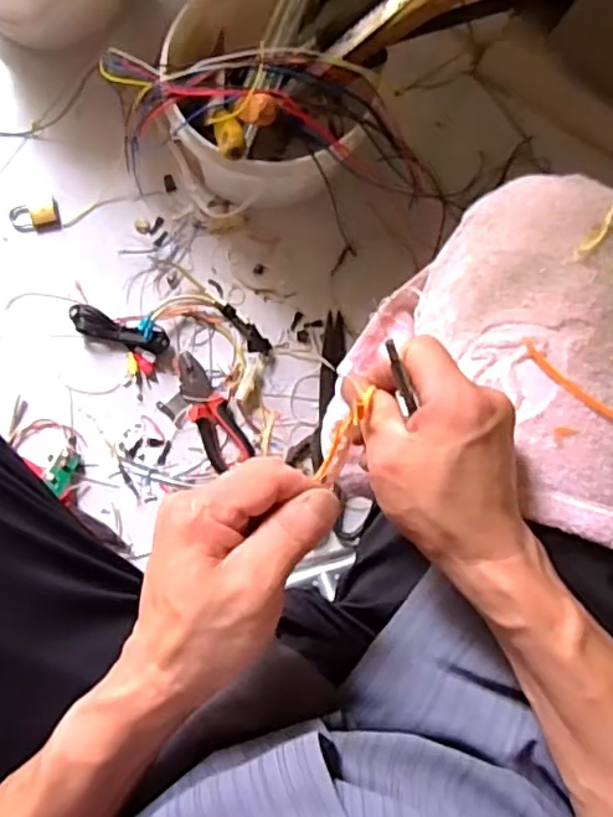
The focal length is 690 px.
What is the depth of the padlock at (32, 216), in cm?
86.5
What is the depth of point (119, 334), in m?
0.822
